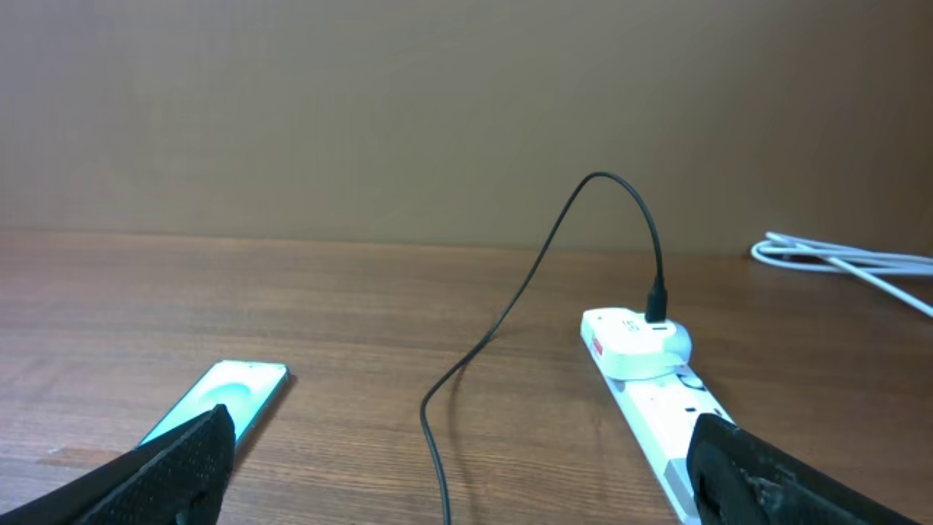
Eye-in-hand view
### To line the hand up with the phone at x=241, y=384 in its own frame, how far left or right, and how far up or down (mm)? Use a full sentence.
The in-plane displacement from the gripper axis to the phone at x=241, y=384 amounts to 176 mm to the left and 172 mm down.

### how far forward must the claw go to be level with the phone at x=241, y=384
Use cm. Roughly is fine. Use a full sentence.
The approach-axis offset between the TCP and the phone at x=241, y=384 is 22 cm.

